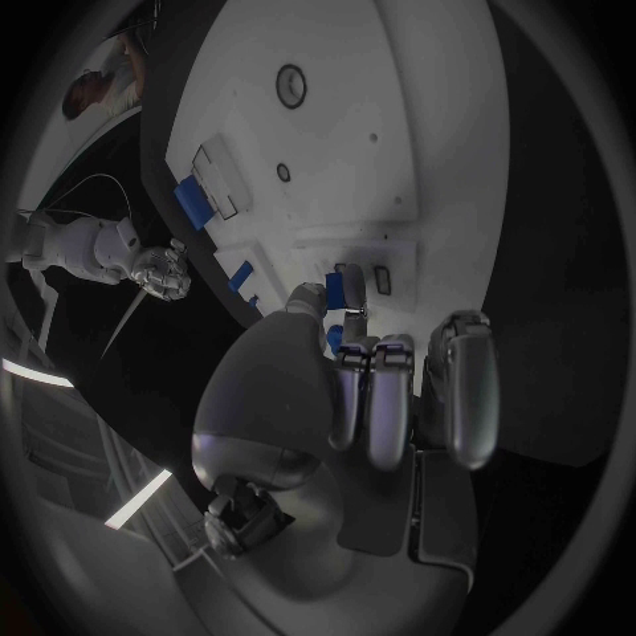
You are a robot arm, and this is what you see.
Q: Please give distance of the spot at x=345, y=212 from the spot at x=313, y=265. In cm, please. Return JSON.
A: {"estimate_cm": 6.4}
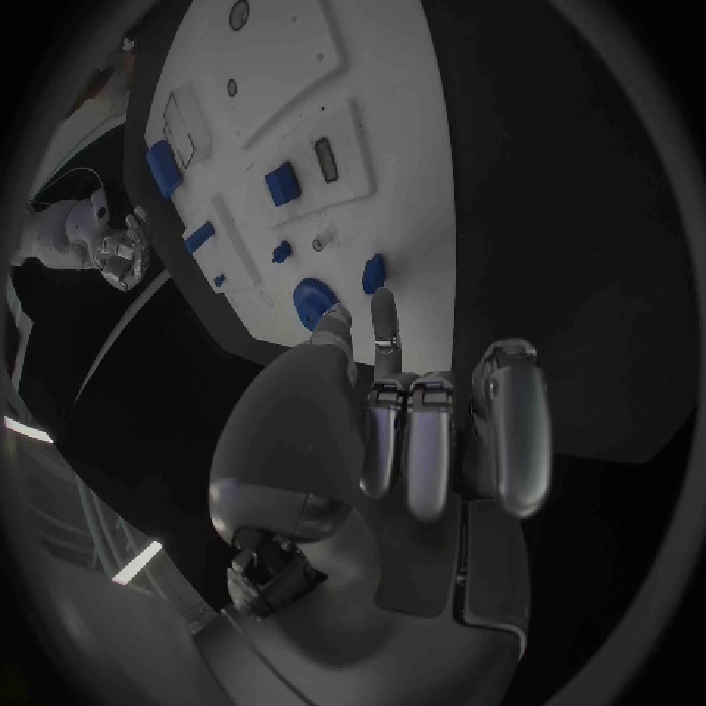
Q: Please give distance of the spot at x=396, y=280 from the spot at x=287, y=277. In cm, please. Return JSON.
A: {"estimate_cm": 13.1}
